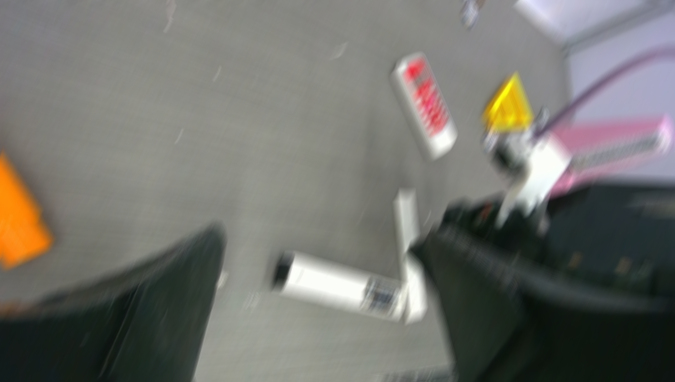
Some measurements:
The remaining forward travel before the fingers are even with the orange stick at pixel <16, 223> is 1.5 inches.
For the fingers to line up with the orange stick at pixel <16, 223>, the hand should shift 7.6 inches left.
